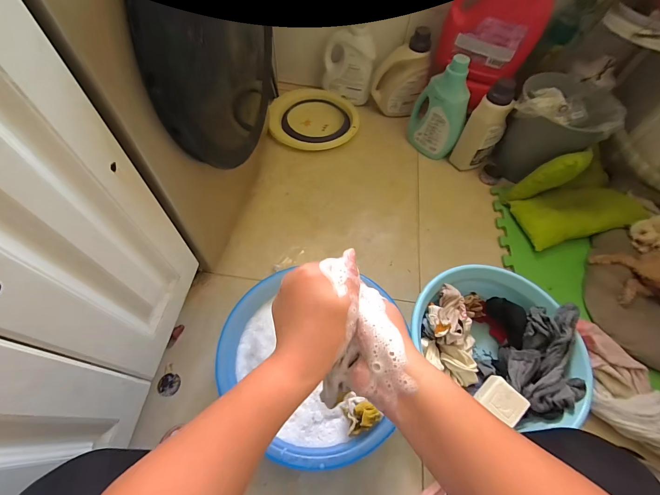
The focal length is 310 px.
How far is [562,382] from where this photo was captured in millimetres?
606

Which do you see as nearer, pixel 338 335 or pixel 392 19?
pixel 338 335

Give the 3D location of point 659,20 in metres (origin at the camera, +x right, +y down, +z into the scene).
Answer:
(0.794, -0.546, 0.747)

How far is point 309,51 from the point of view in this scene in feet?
3.639

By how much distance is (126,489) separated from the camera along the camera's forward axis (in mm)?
187

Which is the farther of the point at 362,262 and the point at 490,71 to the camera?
the point at 490,71

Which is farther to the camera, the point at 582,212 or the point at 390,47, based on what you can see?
the point at 390,47

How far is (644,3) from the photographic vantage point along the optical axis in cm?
78.2

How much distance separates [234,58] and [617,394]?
1150 millimetres

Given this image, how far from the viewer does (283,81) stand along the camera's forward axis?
1187mm

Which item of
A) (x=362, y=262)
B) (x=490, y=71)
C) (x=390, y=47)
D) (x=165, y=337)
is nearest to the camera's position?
(x=165, y=337)

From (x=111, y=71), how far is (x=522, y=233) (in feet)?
3.218

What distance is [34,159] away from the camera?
0.981ft

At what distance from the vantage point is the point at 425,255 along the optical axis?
2.833 ft

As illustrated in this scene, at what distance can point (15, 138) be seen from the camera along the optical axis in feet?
0.920

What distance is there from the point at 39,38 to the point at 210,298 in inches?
22.10

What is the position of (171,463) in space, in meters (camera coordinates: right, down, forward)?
(-0.100, 0.136, 0.196)

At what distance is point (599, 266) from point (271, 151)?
99.8 centimetres

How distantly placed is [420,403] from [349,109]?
1.062 meters

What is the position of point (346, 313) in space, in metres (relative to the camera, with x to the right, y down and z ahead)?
(0.013, 0.053, 0.249)

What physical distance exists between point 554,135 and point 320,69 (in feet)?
2.584

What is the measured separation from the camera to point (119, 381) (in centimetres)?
46.4

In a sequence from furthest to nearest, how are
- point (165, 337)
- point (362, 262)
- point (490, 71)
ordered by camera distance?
point (490, 71) → point (362, 262) → point (165, 337)
